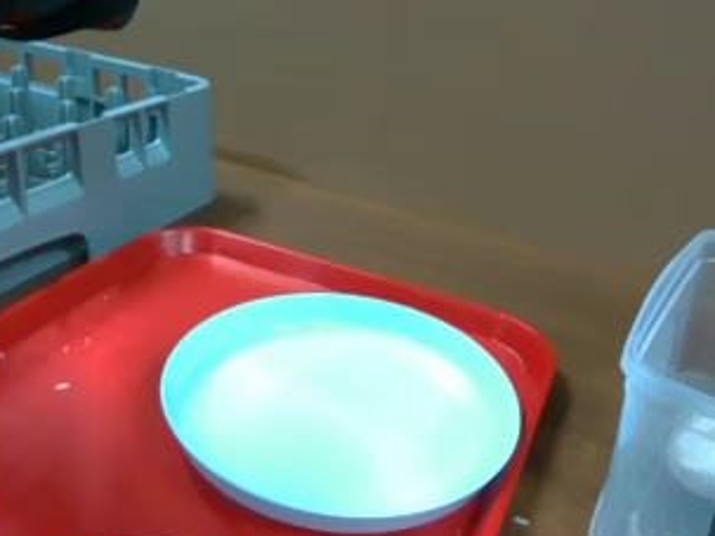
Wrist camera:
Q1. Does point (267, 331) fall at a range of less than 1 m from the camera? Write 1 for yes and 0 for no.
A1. 1

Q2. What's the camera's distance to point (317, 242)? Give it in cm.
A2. 60.7 cm

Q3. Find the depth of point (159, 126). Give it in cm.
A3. 57.2 cm

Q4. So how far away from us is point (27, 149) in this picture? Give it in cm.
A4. 44.9 cm

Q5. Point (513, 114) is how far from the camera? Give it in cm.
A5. 60.4 cm

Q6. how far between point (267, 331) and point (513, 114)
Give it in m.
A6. 0.277 m

